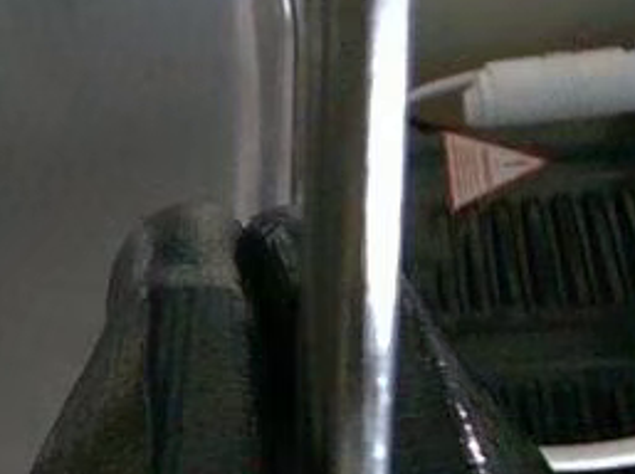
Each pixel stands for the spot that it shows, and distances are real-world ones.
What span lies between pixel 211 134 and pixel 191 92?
0.066 ft

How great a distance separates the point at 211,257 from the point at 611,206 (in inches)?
15.87

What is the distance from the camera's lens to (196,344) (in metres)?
0.07

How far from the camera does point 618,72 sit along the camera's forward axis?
0.51m

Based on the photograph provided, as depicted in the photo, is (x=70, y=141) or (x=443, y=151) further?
(x=443, y=151)

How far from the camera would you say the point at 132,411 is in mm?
66

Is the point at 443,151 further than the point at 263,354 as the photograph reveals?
Yes

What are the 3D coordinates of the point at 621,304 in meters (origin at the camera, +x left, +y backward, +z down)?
(-0.119, -0.432, 0.026)

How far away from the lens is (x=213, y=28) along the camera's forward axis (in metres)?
0.40

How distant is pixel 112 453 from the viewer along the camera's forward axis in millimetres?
64

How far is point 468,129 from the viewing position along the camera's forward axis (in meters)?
0.49

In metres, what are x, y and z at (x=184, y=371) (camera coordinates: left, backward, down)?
(0.009, -0.068, 0.009)

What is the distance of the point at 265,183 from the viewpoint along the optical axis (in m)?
0.39

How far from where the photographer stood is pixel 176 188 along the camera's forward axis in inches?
14.94

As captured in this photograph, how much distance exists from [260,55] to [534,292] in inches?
5.92

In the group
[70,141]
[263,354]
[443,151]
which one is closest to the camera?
[263,354]

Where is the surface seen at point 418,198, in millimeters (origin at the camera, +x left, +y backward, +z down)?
(-45, -473, -18)

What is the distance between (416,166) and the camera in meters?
0.48

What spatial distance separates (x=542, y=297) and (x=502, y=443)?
377 mm

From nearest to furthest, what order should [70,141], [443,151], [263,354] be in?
[263,354]
[70,141]
[443,151]
